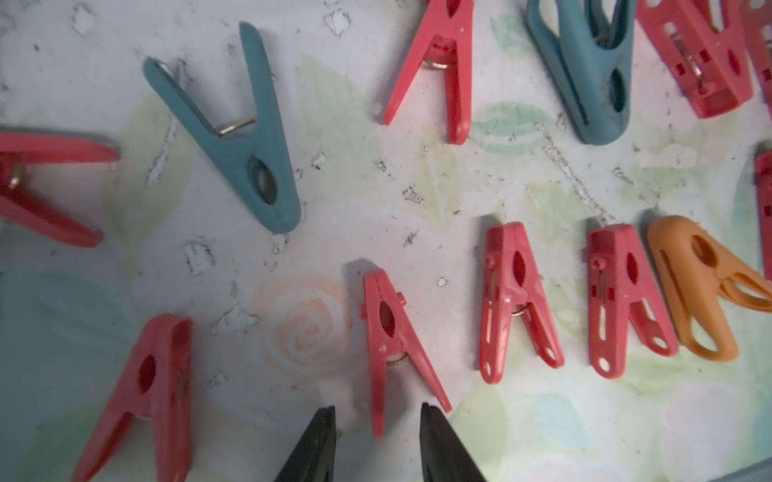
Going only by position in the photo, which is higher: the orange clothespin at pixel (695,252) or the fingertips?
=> the orange clothespin at pixel (695,252)
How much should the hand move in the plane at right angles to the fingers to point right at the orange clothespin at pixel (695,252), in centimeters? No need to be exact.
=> right 13 cm and up 4 cm
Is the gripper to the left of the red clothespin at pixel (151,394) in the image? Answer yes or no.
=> no
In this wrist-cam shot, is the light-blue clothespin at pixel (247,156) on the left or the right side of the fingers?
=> left
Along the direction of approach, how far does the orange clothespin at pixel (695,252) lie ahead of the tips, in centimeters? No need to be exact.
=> 3 cm
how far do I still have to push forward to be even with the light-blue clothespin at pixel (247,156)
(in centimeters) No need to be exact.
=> 2 cm
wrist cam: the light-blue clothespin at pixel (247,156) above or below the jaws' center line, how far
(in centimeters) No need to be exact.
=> up 8 cm
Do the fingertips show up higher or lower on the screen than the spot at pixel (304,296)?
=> lower
